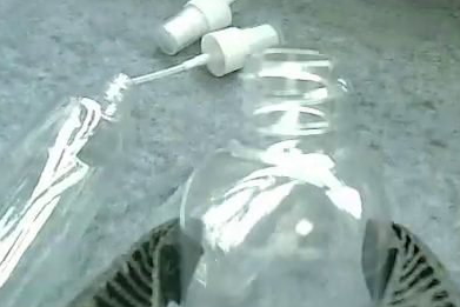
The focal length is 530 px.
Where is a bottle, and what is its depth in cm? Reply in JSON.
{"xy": [284, 244], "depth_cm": 10.8}
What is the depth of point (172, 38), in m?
0.281
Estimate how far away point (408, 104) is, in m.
0.283
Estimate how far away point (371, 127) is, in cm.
26.8
